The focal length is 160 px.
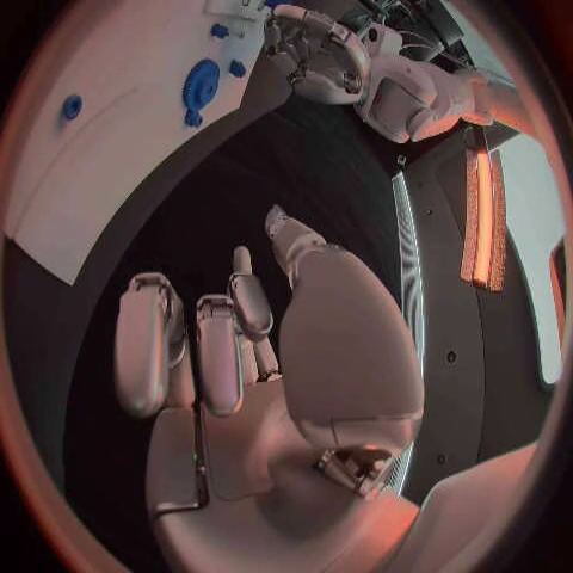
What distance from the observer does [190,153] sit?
0.762 feet

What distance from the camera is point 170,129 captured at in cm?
14.4

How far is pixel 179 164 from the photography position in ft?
0.724

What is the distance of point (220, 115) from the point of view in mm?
227

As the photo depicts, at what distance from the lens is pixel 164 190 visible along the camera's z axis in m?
0.221

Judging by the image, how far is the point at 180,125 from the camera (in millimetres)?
159
